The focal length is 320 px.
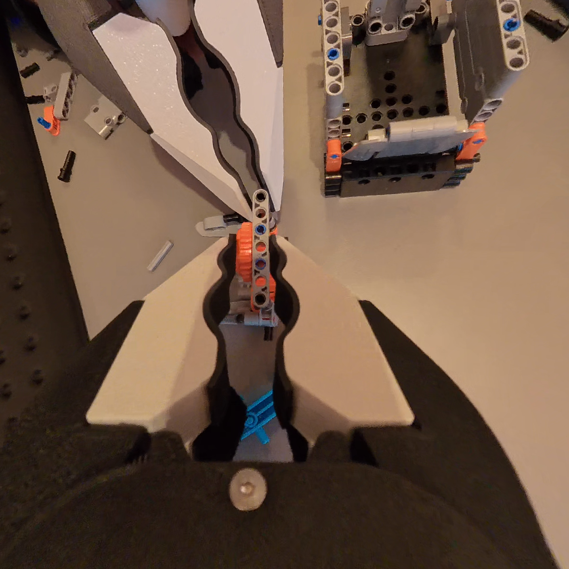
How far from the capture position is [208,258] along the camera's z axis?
11.0cm

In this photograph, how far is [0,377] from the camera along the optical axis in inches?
7.39

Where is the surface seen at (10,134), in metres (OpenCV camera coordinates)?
(-0.211, -0.115, 0.216)

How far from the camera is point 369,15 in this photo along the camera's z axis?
167mm

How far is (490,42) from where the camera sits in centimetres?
13.6

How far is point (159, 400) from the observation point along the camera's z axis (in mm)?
65

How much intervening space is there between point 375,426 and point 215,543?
3.5 cm

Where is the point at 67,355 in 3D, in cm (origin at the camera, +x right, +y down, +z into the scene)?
(-13.9, 4.4, 19.1)

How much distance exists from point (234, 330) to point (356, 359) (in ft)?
0.418

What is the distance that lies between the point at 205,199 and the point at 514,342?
0.641ft

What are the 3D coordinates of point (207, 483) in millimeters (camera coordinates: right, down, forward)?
(-13, 31, 51)

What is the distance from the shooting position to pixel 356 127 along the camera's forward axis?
179 millimetres

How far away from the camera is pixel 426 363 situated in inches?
3.17

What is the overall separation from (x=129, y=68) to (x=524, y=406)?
0.240 metres

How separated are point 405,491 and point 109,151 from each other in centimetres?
26.3

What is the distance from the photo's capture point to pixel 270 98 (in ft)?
0.445

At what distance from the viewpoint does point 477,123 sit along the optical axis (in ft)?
0.514
